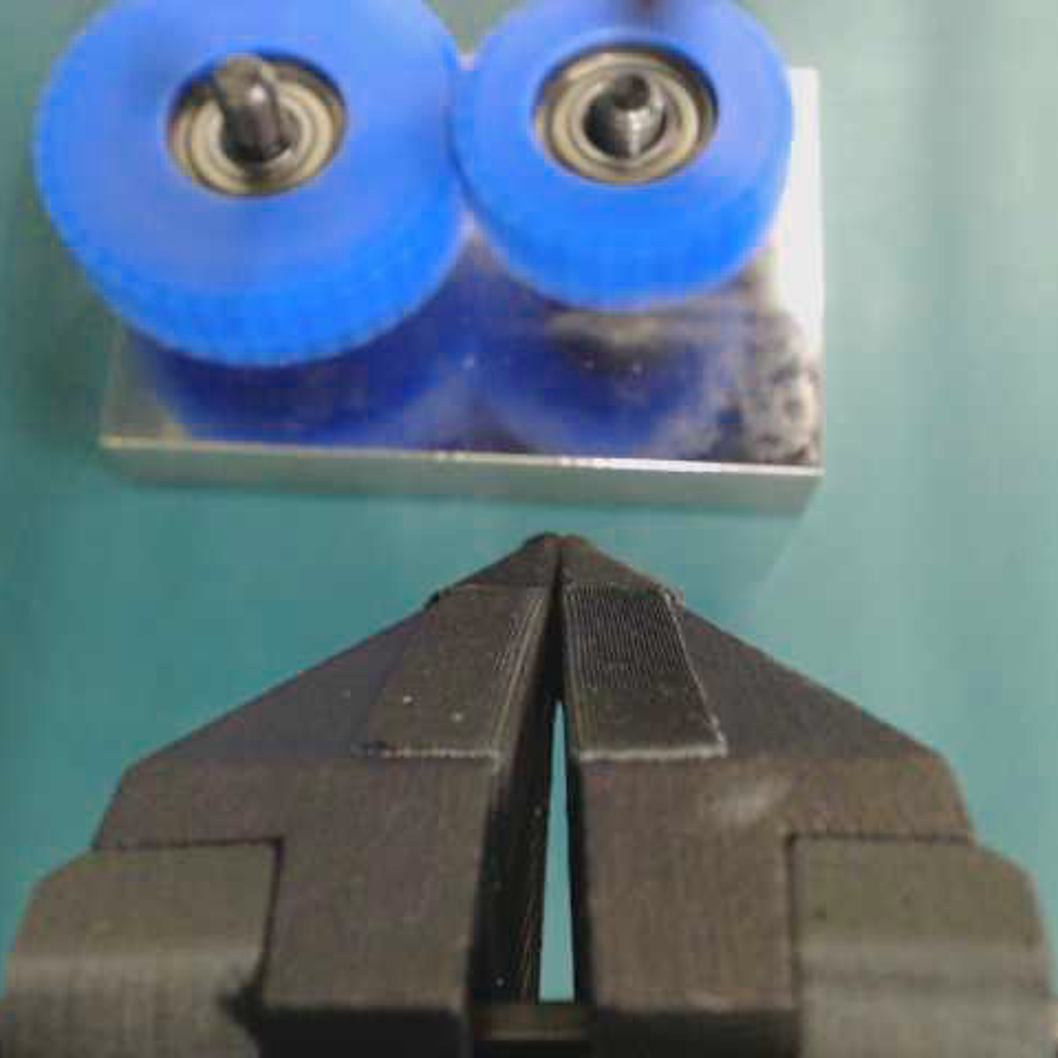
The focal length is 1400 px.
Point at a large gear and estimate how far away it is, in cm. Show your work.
Position in the image: (247, 177)
Opposite edges: (38, 184), (459, 184)
Apparent span = 459 − 38 = 421 px
Real span ≈ 7.6 cm
Depth = focal length × real span ÷ apparent span = 1400 × 7.6 ÷ 421 = 25.3 cm
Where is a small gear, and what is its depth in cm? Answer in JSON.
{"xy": [629, 139], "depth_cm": 24.3}
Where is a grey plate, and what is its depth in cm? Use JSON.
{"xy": [463, 470], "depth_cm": 28.5}
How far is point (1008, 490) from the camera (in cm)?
30.3
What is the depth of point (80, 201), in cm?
25.2
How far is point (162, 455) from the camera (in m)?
0.287
